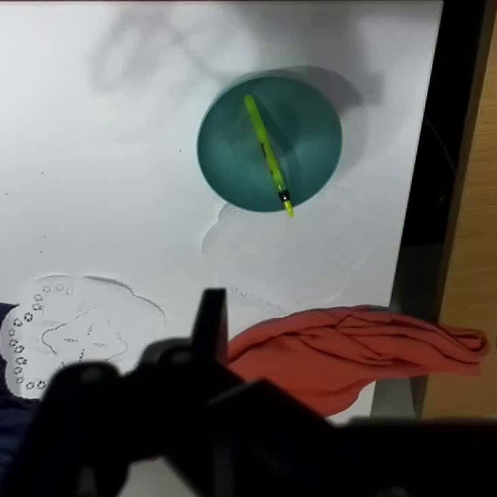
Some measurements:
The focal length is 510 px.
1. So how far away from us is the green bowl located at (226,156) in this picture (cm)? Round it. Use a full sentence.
Looking through the camera, the green bowl located at (226,156) is about 65 centimeters away.
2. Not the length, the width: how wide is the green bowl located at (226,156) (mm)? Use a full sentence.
Edge to edge, the green bowl located at (226,156) spans 175 millimeters.
